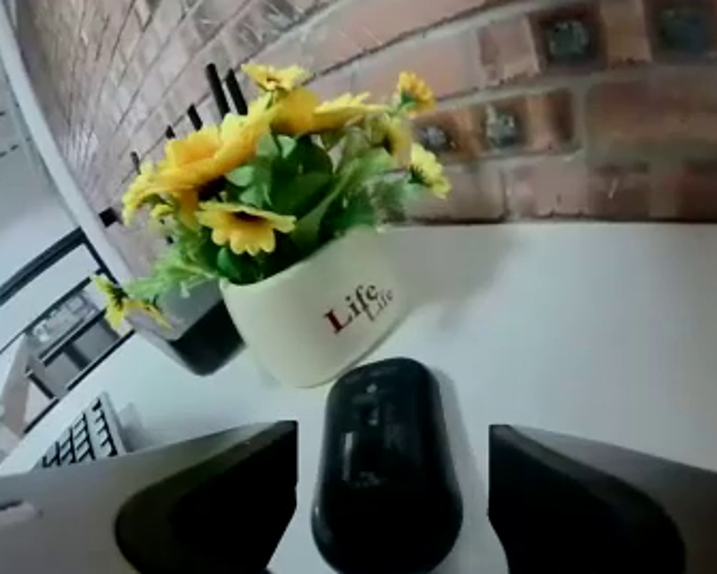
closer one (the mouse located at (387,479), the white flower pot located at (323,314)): the mouse
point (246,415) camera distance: 0.208 meters
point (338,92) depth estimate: 0.296 meters
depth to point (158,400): 0.262 meters
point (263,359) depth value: 0.207 meters
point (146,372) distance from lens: 0.313 meters
